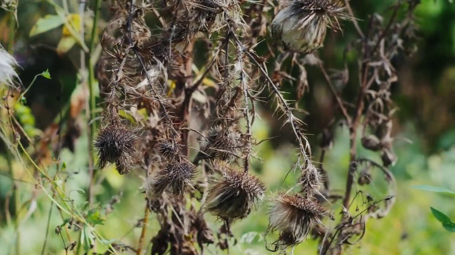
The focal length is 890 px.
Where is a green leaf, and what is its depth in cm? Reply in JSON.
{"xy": [46, 24], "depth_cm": 56.3}
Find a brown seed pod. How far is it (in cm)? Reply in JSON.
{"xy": [234, 194], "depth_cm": 41.3}
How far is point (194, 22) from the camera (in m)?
0.433
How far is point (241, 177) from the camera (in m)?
0.414
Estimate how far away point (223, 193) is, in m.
0.415
